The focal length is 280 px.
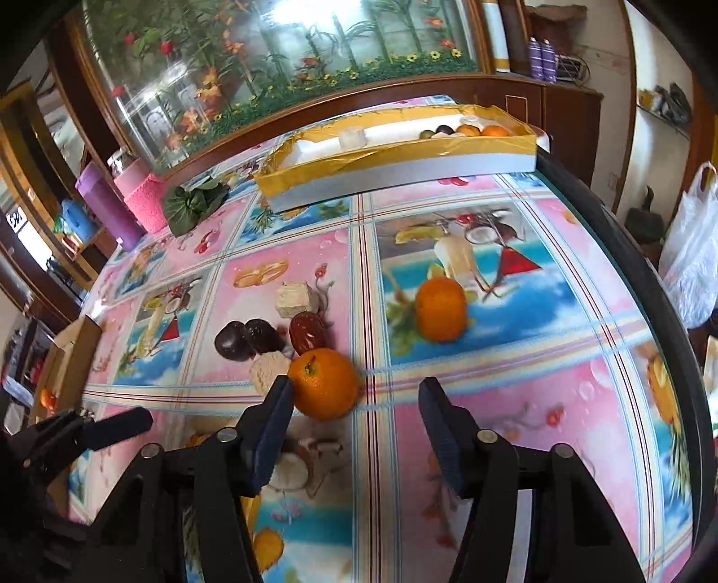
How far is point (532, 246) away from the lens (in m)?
0.163

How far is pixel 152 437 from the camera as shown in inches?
5.98

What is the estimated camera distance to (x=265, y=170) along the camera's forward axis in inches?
10.41

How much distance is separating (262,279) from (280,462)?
14.4cm

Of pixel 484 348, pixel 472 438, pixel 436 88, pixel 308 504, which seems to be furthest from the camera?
pixel 436 88

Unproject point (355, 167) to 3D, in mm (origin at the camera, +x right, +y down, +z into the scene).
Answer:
(0, -129, 228)

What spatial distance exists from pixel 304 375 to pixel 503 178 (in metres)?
0.250

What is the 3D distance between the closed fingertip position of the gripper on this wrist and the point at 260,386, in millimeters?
53

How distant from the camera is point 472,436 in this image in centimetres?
7.3

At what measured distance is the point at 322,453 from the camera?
124 mm

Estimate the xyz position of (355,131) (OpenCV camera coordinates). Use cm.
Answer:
(0.0, -24.2, 31.8)

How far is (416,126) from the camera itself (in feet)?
1.068

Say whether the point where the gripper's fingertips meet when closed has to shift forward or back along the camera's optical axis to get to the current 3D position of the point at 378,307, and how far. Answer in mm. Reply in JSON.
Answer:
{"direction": "forward", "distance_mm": 40}

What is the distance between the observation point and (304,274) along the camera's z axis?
0.205m

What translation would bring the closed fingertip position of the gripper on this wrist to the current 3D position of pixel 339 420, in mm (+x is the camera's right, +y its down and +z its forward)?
(-9, 20, 4)

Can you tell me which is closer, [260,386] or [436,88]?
[260,386]

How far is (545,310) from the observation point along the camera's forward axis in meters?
0.133

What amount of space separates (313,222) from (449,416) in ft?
0.699

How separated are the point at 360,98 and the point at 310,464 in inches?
48.35

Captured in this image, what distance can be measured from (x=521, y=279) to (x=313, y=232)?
171mm

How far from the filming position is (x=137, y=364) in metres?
0.205

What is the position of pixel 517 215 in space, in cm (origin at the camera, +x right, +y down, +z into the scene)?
(13.0, -7.6, 18.4)

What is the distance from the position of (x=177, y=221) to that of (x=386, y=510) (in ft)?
1.413

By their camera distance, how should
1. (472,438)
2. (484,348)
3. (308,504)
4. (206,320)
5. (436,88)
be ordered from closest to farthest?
1. (472,438)
2. (308,504)
3. (484,348)
4. (206,320)
5. (436,88)

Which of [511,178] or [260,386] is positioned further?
[511,178]

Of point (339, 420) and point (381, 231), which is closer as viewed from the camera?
point (339, 420)

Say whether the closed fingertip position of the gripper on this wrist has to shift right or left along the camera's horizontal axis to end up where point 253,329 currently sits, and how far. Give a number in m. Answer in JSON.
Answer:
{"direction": "left", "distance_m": 0.061}
